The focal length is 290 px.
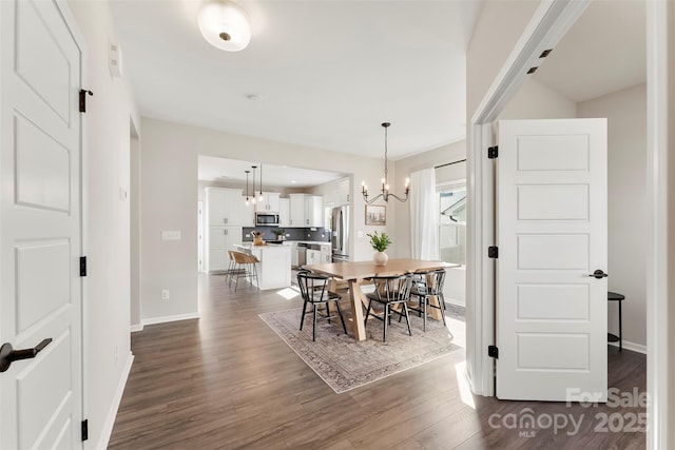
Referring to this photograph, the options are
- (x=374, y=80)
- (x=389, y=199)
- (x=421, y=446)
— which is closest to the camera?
(x=421, y=446)

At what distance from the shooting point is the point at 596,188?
2.06 m

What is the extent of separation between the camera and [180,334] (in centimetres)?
339

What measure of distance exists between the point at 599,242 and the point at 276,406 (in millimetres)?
2583

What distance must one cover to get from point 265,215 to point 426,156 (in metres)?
5.28

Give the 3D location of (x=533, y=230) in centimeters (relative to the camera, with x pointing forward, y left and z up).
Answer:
(210, -143, -4)

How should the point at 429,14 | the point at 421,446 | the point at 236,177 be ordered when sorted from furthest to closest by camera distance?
the point at 236,177 → the point at 429,14 → the point at 421,446

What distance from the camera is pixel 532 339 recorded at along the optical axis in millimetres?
2107

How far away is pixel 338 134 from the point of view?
14.9 ft

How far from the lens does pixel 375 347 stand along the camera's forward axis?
10.0ft

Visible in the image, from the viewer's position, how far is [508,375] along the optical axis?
2121 mm

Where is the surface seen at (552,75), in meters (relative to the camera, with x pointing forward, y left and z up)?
(2.74, -2.05, 1.43)

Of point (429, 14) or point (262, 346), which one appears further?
point (262, 346)

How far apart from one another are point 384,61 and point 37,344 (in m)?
2.83

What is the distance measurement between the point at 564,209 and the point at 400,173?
4088 mm

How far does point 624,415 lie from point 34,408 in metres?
3.20

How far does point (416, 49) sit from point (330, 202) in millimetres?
6637

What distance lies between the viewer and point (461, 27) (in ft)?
7.03

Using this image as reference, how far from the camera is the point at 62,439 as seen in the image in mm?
1160

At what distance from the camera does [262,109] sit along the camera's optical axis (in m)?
3.53

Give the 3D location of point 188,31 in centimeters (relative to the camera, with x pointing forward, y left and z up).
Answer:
(214, 111, 145)

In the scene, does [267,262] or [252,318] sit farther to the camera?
[267,262]

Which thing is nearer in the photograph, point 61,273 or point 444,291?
point 61,273
